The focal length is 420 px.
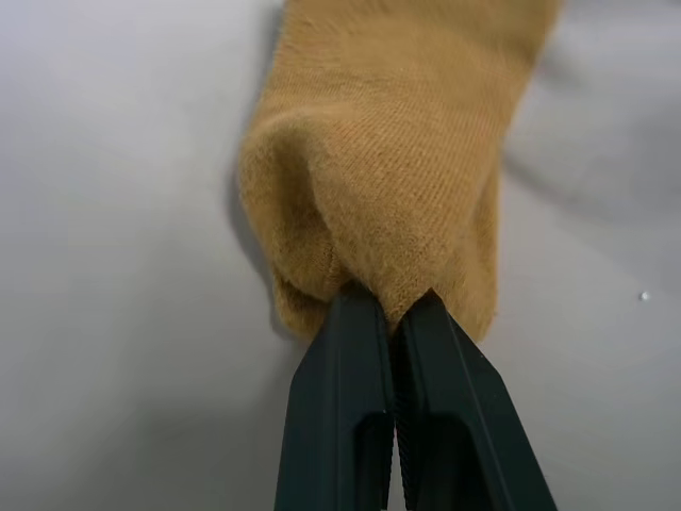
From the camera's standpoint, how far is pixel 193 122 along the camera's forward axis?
0.451 feet

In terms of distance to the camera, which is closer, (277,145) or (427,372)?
(427,372)

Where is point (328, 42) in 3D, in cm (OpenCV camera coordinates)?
(-0.4, -6.4, 12.2)

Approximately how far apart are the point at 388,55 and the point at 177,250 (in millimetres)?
81

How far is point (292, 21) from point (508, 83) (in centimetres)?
6.8

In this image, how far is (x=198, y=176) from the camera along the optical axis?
0.414 feet

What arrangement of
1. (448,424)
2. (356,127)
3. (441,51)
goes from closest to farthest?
1. (448,424)
2. (356,127)
3. (441,51)

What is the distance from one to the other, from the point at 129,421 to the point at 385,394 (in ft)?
0.249

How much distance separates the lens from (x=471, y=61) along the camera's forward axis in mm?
121

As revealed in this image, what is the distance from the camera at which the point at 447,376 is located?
6.5 centimetres

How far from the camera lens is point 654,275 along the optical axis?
0.387 ft

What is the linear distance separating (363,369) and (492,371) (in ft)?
0.069

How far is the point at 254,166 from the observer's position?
0.103 meters

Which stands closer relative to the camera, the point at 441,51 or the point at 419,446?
the point at 419,446

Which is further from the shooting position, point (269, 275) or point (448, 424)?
point (269, 275)

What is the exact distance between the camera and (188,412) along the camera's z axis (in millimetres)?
103

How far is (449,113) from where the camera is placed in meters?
0.103

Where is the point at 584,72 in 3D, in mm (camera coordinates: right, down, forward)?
(84, -64, 143)

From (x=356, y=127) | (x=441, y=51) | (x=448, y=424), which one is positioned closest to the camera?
(x=448, y=424)

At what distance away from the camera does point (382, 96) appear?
0.105 m

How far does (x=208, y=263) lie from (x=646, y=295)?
0.121m

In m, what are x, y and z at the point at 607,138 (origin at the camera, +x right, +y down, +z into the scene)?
(0.087, -0.039, 0.135)

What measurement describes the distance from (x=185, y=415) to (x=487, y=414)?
74mm
